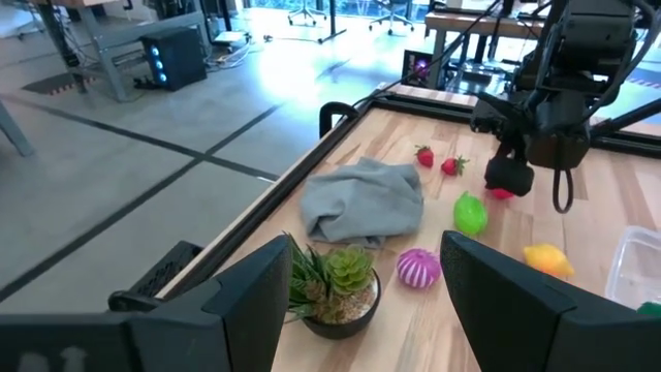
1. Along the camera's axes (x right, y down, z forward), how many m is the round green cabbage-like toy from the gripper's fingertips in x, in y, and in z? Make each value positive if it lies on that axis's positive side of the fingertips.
0.197, 0.025, 0.393
